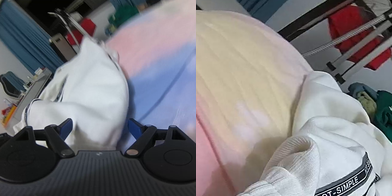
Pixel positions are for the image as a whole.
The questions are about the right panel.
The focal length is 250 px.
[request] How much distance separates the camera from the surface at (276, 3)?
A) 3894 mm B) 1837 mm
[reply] B)
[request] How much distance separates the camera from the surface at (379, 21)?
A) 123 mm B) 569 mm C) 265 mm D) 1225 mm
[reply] D)
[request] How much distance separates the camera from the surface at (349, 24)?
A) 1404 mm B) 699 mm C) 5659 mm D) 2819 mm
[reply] A)
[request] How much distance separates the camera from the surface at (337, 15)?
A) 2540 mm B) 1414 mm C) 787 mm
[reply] B)
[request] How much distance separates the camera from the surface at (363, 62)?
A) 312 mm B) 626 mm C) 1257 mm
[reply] C)
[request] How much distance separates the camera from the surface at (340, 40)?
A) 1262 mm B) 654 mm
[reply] A)
